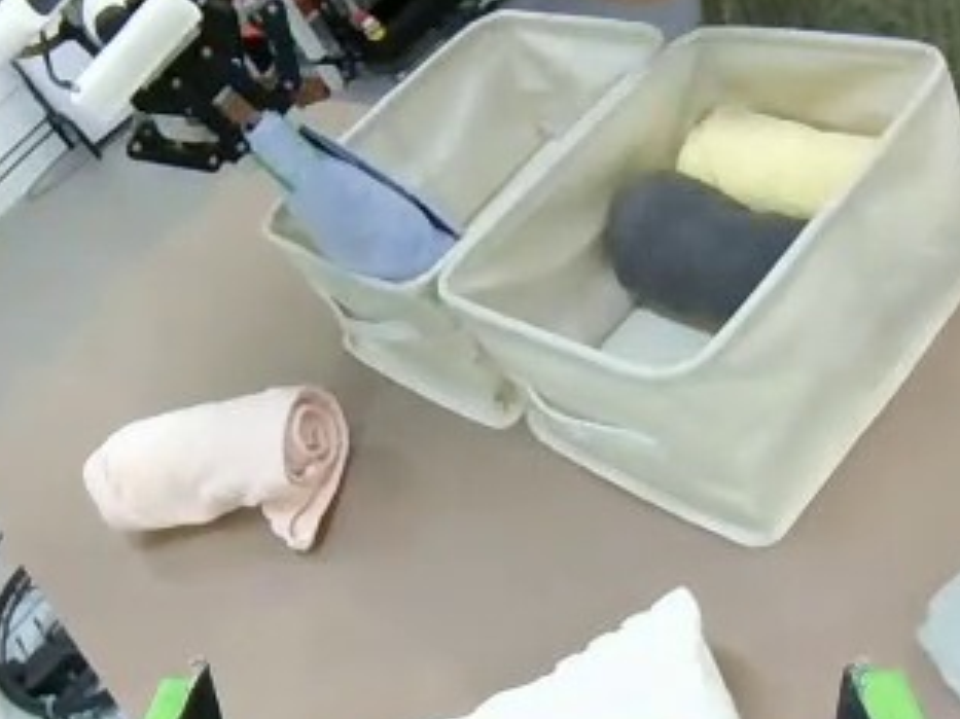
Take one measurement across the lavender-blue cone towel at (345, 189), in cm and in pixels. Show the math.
True size ≈ 6.2 cm
Endpoints: (310, 240), (365, 162)
Size in pixels = √((365 - 310)² + (240 - 162)²) = 95 px
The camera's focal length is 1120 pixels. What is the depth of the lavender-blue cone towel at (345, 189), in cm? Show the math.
Distance from the camera = focal length × true size / size in pixels = 1120 × 6.2 / 95 = 73.1 cm
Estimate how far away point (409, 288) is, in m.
0.69
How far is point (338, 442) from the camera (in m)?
0.81
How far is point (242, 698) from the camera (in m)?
0.71
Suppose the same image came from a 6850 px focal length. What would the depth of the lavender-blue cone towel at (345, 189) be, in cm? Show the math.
Distance from the camera = focal length × true size / size in pixels = 6850 × 6.2 / 95 = 447.1 cm
